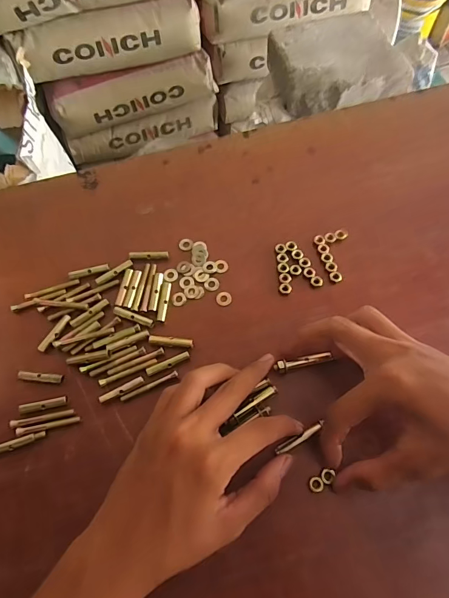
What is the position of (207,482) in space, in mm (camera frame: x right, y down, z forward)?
(-10, 110, 234)

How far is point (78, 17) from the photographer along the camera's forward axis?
0.78 metres

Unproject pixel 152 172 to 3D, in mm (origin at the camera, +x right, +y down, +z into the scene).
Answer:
(-76, -134, 412)

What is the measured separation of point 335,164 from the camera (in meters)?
0.41

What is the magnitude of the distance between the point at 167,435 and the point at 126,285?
147mm

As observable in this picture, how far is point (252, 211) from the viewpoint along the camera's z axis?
15.18 inches

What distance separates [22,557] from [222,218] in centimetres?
31.0

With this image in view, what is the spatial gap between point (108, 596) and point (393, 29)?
139.3 centimetres

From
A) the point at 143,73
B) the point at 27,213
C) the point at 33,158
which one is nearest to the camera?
the point at 27,213

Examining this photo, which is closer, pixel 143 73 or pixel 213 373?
pixel 213 373

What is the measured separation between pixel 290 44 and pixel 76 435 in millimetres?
742

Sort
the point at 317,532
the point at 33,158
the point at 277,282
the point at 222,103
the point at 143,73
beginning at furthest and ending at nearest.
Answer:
the point at 222,103, the point at 143,73, the point at 33,158, the point at 277,282, the point at 317,532

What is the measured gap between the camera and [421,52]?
734mm

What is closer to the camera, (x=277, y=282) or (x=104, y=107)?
(x=277, y=282)

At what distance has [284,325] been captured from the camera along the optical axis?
0.34 m

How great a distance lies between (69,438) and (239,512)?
14.0 cm

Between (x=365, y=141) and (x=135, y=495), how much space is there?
0.40 meters

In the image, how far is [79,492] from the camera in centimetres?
28.2

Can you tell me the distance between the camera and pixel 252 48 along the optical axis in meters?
0.95

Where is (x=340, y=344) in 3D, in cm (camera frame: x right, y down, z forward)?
(8.3, 3.3, 28.0)

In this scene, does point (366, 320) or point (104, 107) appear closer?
point (366, 320)

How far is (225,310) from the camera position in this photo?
1.130 ft

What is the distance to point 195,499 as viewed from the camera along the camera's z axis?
9.13 inches
